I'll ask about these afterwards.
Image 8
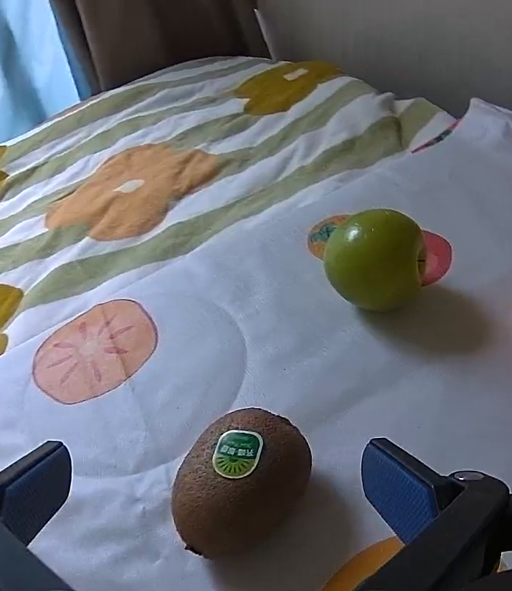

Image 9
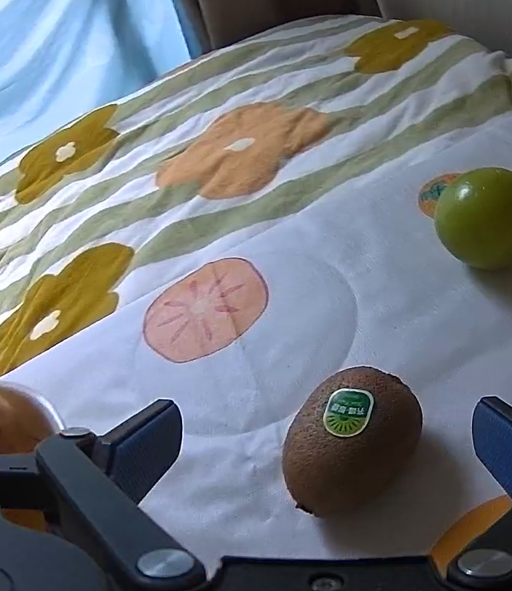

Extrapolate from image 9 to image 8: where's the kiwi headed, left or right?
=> left
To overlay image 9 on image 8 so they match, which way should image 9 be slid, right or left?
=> left
